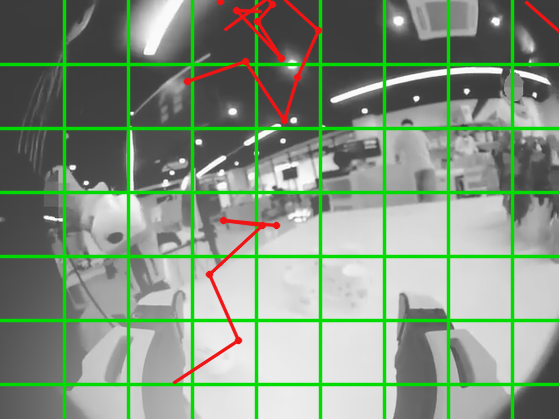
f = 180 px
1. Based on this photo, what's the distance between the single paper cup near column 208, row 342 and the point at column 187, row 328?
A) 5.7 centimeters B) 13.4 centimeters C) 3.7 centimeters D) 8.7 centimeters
D
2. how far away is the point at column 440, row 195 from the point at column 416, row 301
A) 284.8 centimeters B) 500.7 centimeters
A
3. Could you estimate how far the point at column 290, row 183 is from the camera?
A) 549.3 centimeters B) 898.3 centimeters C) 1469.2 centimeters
A
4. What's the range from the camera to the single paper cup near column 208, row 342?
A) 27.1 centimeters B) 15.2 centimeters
A
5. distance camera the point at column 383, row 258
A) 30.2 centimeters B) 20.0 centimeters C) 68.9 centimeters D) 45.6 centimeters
D
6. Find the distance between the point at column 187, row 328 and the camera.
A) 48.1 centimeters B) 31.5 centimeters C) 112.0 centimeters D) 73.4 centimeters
B
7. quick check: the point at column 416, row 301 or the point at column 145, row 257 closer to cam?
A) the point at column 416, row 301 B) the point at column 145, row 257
A
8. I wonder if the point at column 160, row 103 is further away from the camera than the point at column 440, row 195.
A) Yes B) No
B
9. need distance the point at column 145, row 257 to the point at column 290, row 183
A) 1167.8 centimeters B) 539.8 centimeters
B
